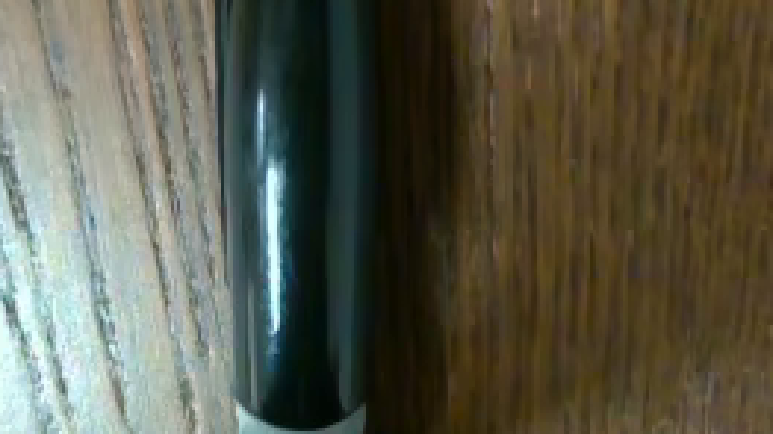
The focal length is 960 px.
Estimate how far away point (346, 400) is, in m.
0.082
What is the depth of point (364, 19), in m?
0.075
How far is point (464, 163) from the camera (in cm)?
8.8
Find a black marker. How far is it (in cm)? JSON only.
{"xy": [293, 1], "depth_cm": 7.2}
